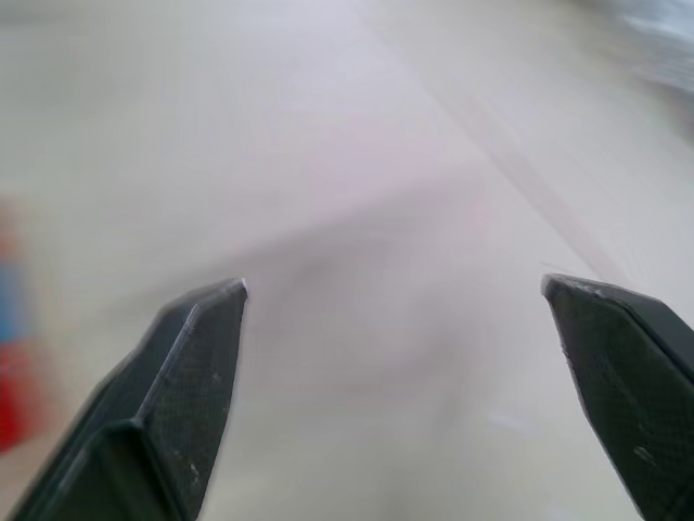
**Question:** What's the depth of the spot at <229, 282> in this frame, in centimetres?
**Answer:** 15.7 cm

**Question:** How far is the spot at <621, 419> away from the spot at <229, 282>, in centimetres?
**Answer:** 12.4 cm

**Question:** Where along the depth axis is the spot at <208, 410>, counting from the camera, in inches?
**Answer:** 2.9 in

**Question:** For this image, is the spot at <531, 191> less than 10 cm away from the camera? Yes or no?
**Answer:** no

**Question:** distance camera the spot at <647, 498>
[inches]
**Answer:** 2.6 in

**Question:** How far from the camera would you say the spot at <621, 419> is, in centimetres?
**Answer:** 7.3 cm

